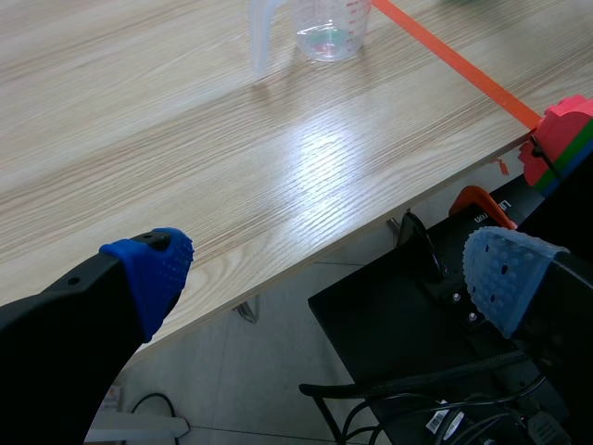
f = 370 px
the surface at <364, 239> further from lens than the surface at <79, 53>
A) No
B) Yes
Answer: B
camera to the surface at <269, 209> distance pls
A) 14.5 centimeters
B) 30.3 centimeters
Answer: B
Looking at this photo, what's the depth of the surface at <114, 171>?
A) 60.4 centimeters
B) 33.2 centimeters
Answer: B
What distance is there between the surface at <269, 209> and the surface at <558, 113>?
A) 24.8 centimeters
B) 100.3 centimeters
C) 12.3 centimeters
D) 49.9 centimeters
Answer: A
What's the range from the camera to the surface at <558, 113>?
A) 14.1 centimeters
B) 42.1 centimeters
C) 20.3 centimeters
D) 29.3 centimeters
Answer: D
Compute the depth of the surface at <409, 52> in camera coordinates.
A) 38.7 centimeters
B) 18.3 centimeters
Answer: A
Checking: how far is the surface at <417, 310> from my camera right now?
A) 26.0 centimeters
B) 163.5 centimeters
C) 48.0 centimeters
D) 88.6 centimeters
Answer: C
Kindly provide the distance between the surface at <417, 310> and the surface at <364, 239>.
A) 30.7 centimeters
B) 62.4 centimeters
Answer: B
